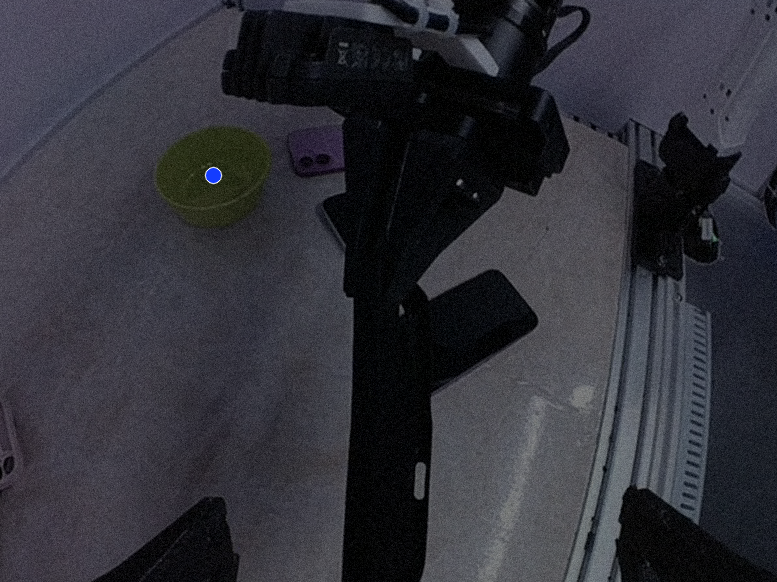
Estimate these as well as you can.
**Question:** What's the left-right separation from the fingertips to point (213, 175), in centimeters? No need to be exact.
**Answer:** left: 21 centimeters

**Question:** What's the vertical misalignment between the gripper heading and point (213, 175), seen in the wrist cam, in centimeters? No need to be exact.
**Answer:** up: 1 centimeter

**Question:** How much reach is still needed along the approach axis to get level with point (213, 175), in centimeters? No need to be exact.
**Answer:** 37 centimeters

